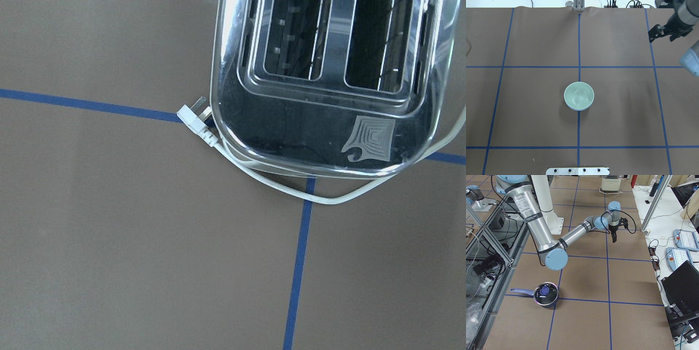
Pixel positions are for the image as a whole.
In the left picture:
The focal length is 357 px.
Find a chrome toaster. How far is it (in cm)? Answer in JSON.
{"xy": [328, 81], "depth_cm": 22.0}
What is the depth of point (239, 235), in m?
0.404
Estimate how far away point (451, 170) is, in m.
0.416
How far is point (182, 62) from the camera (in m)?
0.409
